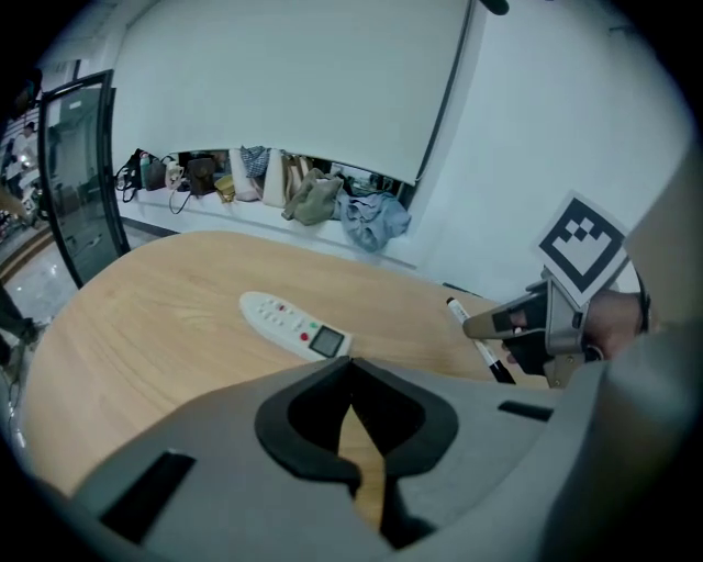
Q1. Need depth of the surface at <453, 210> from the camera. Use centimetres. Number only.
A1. 62.0

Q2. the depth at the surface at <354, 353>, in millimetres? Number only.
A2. 170

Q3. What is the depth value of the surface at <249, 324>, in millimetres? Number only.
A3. 158

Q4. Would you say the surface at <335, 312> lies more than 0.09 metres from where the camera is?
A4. Yes.

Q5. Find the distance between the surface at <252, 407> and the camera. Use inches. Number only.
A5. 1.9

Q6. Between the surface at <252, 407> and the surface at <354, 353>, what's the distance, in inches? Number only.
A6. 5.2

